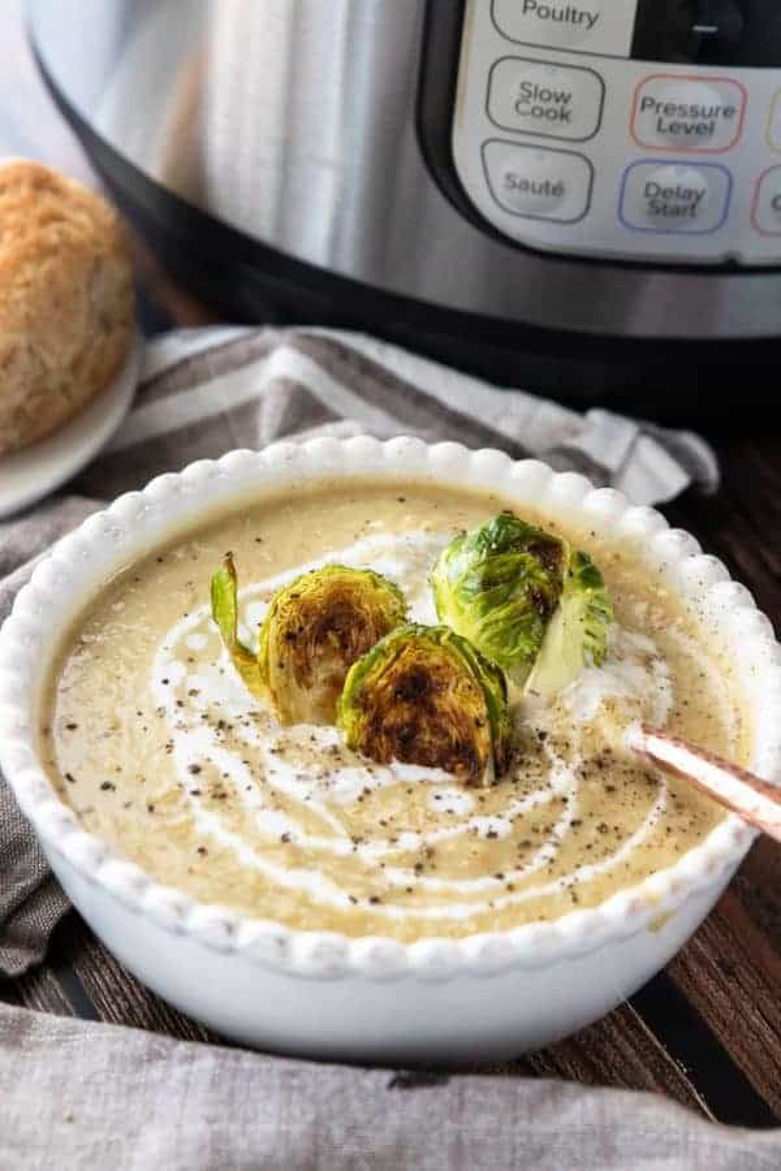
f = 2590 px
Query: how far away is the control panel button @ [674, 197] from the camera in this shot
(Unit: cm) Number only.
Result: 56.0
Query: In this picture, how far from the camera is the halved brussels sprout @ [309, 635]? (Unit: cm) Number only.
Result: 46.6
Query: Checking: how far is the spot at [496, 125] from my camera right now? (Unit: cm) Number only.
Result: 55.4
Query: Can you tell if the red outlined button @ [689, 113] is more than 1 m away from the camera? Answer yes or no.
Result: no
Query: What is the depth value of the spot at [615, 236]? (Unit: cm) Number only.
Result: 56.8
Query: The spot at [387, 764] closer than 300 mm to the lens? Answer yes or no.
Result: no
